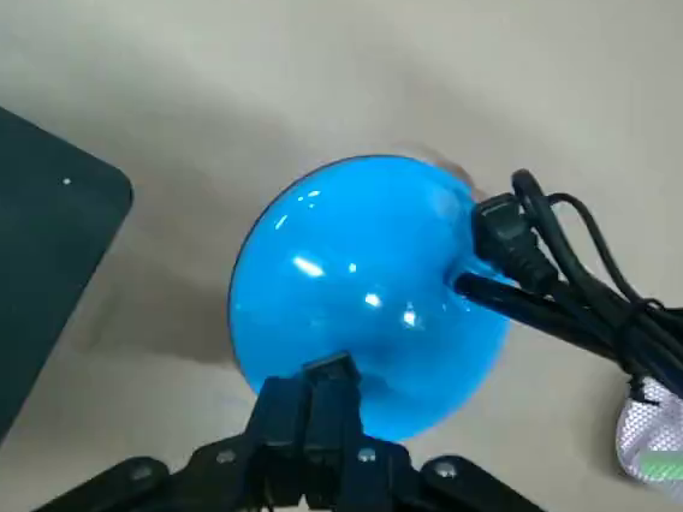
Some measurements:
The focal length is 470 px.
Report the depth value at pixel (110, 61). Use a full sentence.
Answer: Along the camera's viewing axis, pixel (110, 61) is 18 centimetres out.
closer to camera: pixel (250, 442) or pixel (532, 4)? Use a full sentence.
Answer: Of pixel (250, 442) and pixel (532, 4), the one in front from the camera's view is pixel (250, 442).
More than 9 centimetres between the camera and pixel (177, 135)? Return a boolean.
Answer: True
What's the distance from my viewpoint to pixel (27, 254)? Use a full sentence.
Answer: The camera depth at pixel (27, 254) is 18 centimetres.
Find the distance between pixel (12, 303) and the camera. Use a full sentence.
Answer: Relative to the camera, pixel (12, 303) sits at a depth of 18 centimetres.
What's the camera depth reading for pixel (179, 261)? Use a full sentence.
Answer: Seen from the camera, pixel (179, 261) lies at a depth of 19 centimetres.
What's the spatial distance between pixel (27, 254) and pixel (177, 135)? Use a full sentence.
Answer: A straight line from pixel (27, 254) to pixel (177, 135) would be 7 centimetres long.
